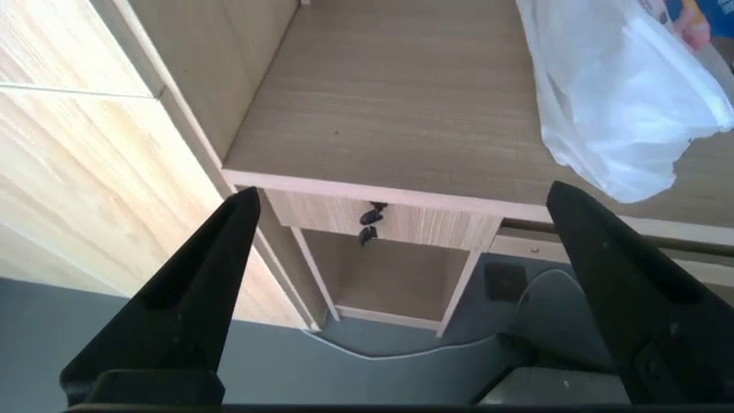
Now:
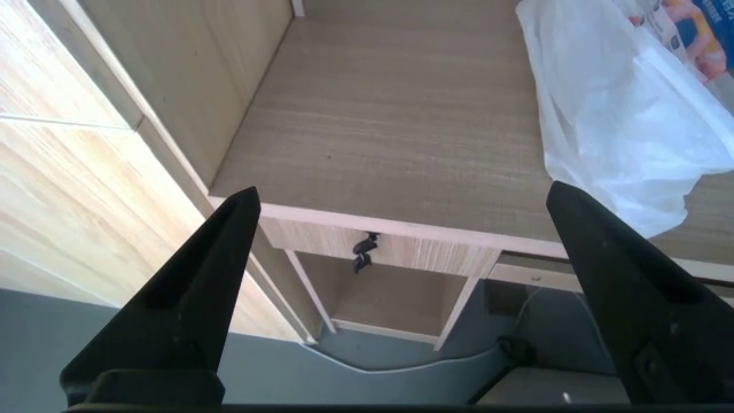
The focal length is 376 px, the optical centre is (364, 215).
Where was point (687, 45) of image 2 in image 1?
[674, 19]
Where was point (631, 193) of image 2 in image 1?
[622, 156]
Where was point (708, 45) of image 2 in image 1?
[693, 18]
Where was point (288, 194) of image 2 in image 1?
[298, 166]
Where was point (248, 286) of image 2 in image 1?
[256, 266]
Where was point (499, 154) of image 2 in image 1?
[498, 128]
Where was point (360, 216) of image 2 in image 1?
[366, 185]
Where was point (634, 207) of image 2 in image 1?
[625, 169]
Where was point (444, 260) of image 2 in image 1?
[446, 233]
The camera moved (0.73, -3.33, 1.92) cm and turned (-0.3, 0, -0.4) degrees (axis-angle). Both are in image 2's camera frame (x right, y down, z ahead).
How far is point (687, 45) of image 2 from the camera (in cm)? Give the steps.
Match in image 1: (674, 19)
Lens distortion: small
Without the rotation = (674, 19) rotated by (0.3, 0, 0.4) degrees = (676, 19)
Parallax in y = 19 - 45 = -26 px
Pixels from centre = 19 - 215 = -196 px
Depth = (focal length * move down - pixels from centre * move ahead) / parallax = (376 * (-3.33) - (-196) * 1.92) / (-26) = (-1252.08 - (-376.32)) / (-26) = -875.76 / (-26) = 33.7 cm
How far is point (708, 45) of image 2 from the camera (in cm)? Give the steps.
Match in image 1: (693, 18)
Lens distortion: small
Without the rotation = (693, 18) rotated by (0.3, 0, 0.4) degrees = (695, 18)
Parallax in y = 18 - 45 = -27 px
Pixels from centre = 18 - 215 = -197 px
Depth = (focal length * move down - pixels from centre * move ahead) / parallax = (376 * (-3.33) - (-197) * 1.92) / (-27) = (-1252.08 - (-378.24)) / (-27) = -873.84 / (-27) = 32.4 cm
